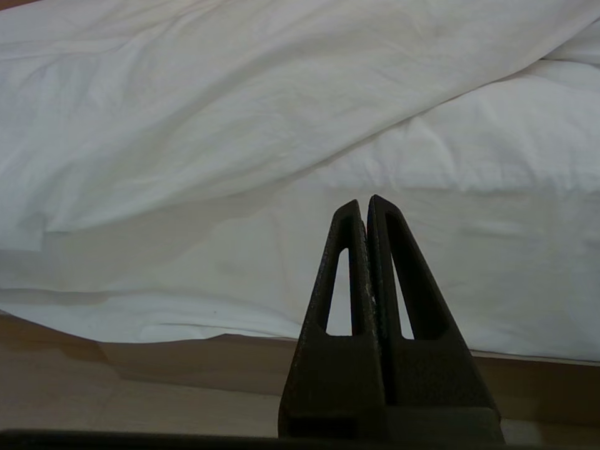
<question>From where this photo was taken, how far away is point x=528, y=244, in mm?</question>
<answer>391</answer>
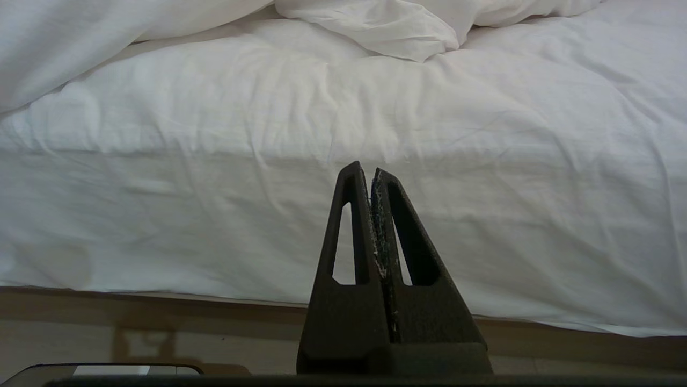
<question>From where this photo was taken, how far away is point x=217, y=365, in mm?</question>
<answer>681</answer>
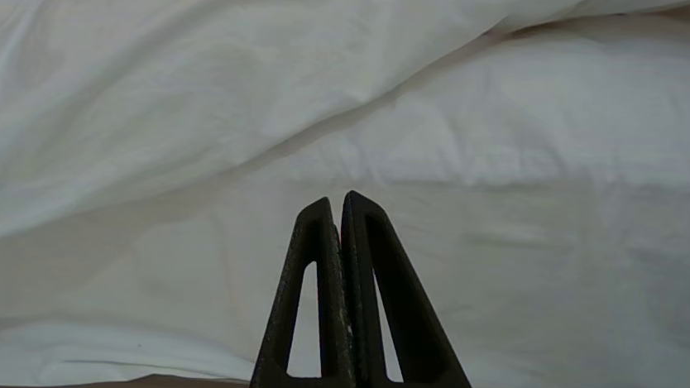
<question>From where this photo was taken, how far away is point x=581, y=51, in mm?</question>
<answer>469</answer>
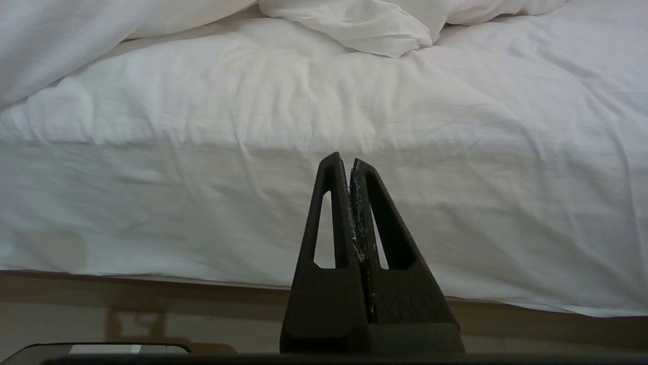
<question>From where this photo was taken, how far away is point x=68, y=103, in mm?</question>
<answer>351</answer>
